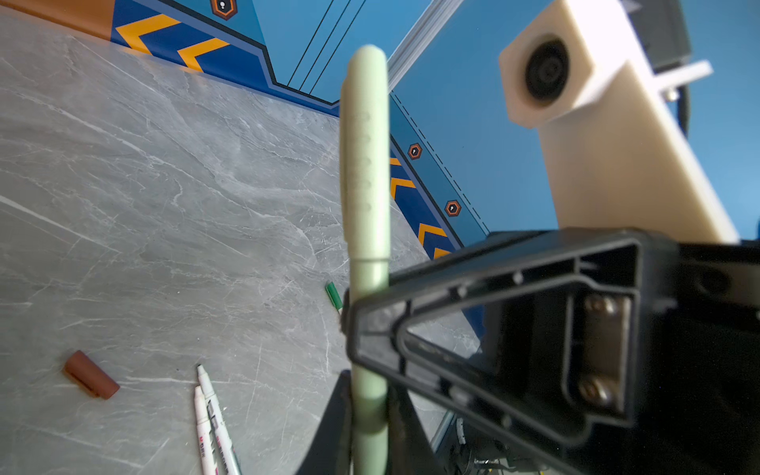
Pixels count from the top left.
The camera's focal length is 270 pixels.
(1) Teleop question: on the wrist feed, do I drive up or down to aim at the pale sage-green plastic pen at (367, 275)?
Solution: Up
(2) Tell me the distance between the camera and the white-barrelled pens at (210, 411). [meters]
Solution: 0.25 m
(3) What's the gripper-frame vertical offset between the gripper's line and the white-barrelled pens at (210, 411) in meters?
Solution: 0.16 m down
(4) What is the depth gap between the gripper fingertips and the small brown plastic cap at (91, 374), along the approach direction only in meters?
Solution: 0.08 m
(5) Which way must you shift to be aligned with the white-barrelled pens at (210, 411): left or right?
Solution: Left
(6) Please say if the small brown plastic cap at (91, 374) is on the left or right of the tool.
Solution: Left
